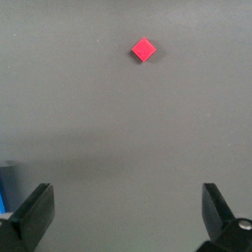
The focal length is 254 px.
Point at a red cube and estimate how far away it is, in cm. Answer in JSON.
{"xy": [143, 49], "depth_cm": 52.3}
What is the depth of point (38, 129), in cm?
57.5
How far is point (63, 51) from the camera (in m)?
0.54
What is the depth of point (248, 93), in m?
0.56
